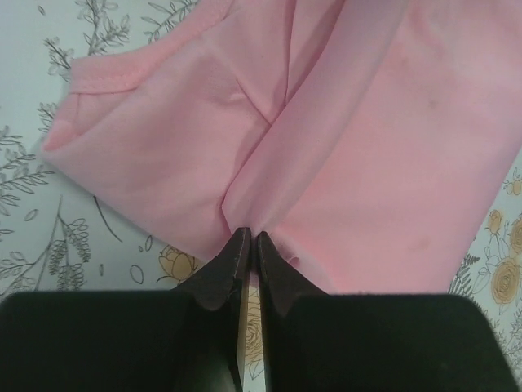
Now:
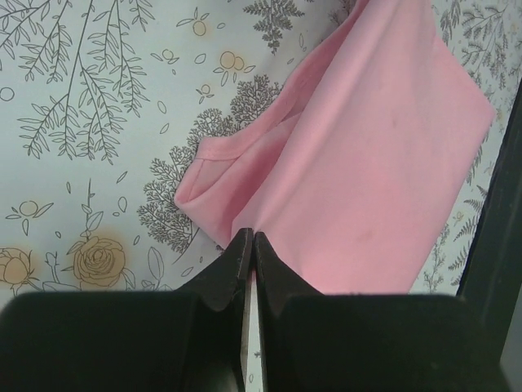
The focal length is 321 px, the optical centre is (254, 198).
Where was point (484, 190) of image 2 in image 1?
out of view
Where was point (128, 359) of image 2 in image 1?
on the gripper
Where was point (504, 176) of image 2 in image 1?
out of view
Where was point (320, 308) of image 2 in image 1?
on the gripper
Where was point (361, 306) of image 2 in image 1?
on the gripper
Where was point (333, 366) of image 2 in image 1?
on the gripper
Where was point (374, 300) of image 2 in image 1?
on the gripper
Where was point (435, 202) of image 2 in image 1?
out of view
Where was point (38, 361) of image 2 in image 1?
on the gripper
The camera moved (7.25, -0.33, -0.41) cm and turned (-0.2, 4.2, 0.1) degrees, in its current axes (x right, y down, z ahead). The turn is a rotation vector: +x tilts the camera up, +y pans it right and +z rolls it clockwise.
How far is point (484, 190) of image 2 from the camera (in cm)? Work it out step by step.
Same point in image 1: out of view, so can't triangulate
Depth by eye ~ 35.1 cm
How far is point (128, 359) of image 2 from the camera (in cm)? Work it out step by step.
Same point in image 1: it moves with the camera, so can't triangulate
Depth by eye ~ 3.0 cm
